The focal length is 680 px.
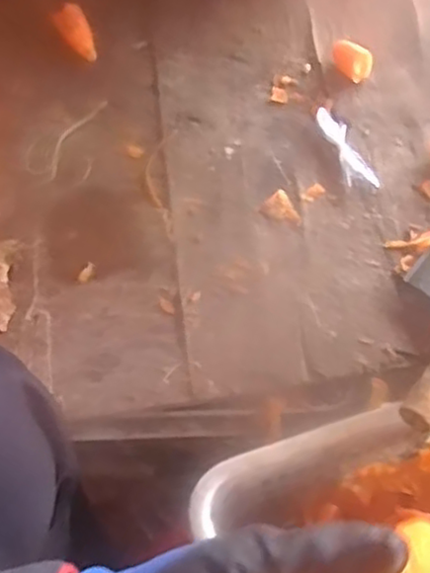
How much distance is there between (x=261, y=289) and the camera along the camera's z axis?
0.586 m

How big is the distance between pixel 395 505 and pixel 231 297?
25.5 centimetres

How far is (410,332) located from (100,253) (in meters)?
0.278

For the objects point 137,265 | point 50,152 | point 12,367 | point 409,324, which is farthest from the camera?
point 50,152

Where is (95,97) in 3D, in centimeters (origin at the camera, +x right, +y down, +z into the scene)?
(-11.1, -17.6, 68.4)

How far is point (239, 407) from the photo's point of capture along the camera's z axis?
553 millimetres

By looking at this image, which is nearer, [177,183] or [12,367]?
[12,367]

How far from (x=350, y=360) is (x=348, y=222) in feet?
0.418

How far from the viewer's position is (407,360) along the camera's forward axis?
1.768ft

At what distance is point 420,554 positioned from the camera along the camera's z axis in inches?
10.65

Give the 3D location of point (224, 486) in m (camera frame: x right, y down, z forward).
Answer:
(0.007, 0.158, 0.524)

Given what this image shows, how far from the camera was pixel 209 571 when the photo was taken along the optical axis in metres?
0.263

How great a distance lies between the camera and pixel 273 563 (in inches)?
10.28

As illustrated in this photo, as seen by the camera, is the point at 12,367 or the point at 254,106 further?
the point at 254,106

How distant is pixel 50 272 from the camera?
0.614m

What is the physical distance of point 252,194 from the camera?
2.069 ft

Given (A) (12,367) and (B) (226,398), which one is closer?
(A) (12,367)

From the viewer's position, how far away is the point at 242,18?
722 millimetres

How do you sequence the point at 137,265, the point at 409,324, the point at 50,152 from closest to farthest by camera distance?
the point at 409,324 < the point at 137,265 < the point at 50,152

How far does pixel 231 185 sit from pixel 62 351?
0.212 metres

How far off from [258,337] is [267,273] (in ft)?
0.198

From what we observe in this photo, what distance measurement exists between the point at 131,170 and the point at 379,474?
1.223ft

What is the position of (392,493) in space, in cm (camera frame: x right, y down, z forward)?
(17.1, 19.9, 62.5)
